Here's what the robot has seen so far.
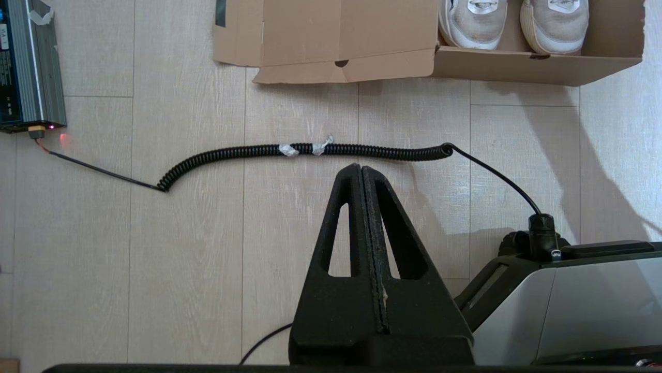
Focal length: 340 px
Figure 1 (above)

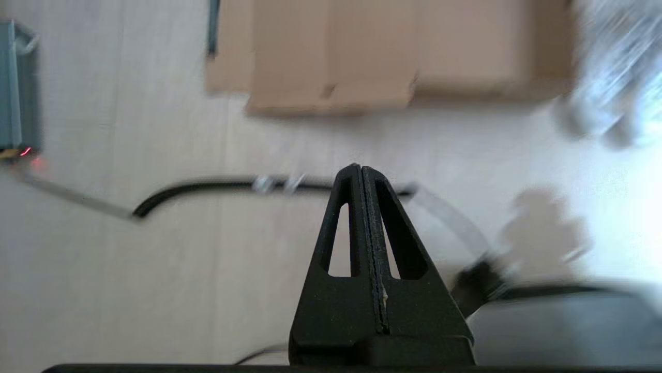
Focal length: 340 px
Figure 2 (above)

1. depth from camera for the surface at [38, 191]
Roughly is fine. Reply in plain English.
Somewhere near 608 mm.
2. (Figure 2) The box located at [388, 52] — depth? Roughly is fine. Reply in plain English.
That's 573 mm.
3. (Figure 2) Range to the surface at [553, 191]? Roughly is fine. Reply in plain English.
It's 695 mm away.
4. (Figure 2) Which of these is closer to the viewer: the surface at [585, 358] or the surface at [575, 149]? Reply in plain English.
The surface at [585, 358].
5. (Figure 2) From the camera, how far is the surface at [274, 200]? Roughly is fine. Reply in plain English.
Looks like 645 mm.
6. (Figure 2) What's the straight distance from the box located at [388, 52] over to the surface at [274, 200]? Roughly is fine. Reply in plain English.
Somewhere around 335 mm.
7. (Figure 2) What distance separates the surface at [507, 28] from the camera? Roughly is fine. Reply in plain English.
Approximately 706 mm.
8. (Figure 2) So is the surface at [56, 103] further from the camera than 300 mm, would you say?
yes
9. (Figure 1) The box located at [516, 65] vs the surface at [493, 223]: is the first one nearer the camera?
yes
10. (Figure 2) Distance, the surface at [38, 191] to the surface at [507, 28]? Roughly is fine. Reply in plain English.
That's roughly 978 mm.
